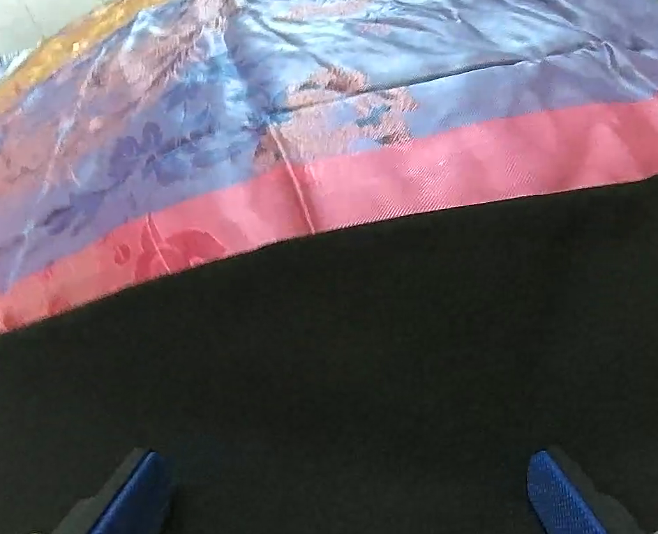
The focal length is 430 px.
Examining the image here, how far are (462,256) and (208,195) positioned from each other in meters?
0.13

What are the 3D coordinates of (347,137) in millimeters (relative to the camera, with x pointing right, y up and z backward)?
(9, 66, -209)

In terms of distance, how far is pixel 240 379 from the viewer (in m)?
0.13

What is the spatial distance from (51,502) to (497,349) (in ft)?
0.52

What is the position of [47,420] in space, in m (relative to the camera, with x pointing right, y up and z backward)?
(-0.112, -0.056, -0.133)

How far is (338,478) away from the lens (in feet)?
0.34

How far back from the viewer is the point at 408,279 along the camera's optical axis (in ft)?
0.45

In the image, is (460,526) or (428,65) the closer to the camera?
(460,526)

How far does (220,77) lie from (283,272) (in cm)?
20.8

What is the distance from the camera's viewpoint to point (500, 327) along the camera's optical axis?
119mm

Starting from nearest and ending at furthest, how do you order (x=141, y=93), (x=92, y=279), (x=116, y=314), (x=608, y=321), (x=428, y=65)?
(x=608, y=321), (x=116, y=314), (x=92, y=279), (x=428, y=65), (x=141, y=93)

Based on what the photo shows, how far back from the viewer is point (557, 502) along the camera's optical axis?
0.08m

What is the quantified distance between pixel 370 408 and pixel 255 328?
47mm

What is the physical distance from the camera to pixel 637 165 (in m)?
0.16

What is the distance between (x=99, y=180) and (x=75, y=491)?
190 millimetres

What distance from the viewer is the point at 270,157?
213mm

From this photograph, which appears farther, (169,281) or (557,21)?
(557,21)

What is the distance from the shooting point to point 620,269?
0.12 metres

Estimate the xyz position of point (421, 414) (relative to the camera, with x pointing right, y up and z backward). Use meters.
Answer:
(0.025, -0.040, -0.110)

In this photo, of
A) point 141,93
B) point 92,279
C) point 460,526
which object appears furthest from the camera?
point 141,93

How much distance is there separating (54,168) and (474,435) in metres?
0.33

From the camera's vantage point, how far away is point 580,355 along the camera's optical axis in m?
0.11
